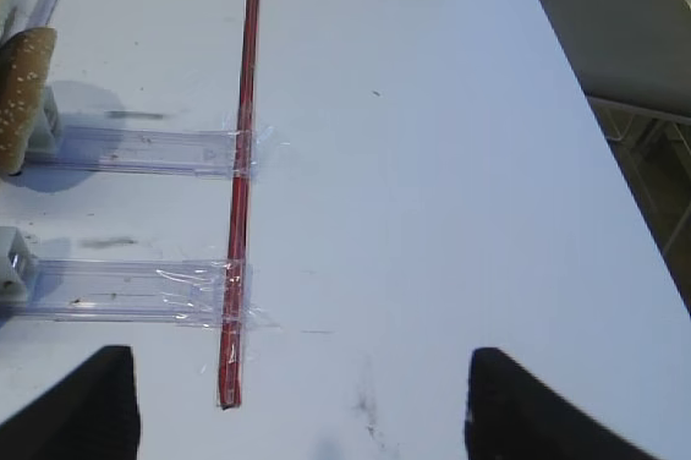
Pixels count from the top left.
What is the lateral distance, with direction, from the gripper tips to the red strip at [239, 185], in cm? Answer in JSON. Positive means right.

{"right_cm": -4.0}

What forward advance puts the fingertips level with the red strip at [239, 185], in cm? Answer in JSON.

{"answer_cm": 27.2}

